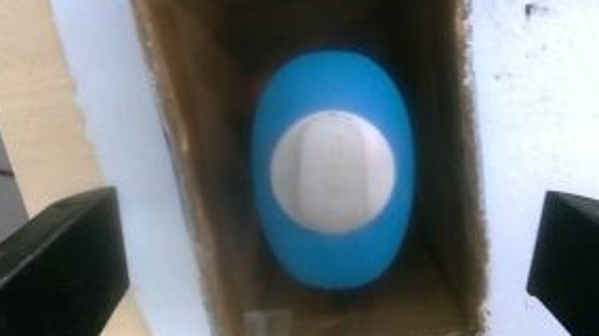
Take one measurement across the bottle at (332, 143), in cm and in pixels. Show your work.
Physical size ≈ 8.1 cm
Edges: (332, 51), (332, 288)
Size in the image = 288 - 51 = 237 px
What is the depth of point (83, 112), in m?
0.335
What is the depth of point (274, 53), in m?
0.300
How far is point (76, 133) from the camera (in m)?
0.350
